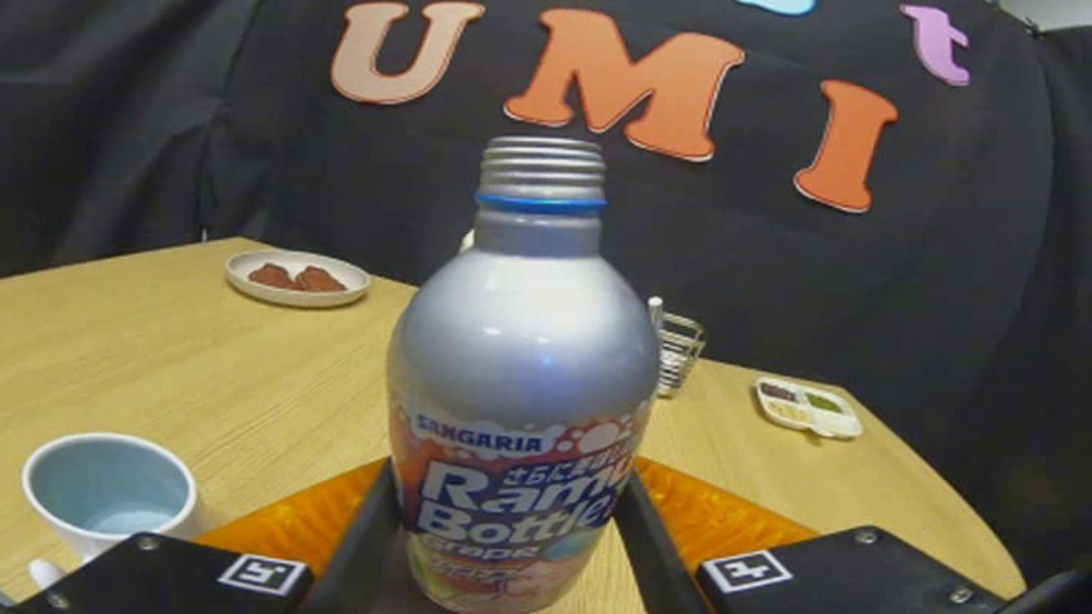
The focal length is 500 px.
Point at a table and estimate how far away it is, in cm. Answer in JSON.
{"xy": [142, 348], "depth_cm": 38.3}
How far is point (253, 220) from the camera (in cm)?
99.8
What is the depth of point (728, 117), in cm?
69.7
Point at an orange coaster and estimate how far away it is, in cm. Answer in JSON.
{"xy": [728, 516], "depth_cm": 10.2}
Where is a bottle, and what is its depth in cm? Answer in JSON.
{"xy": [523, 393], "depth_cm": 9.6}
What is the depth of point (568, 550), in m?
0.121
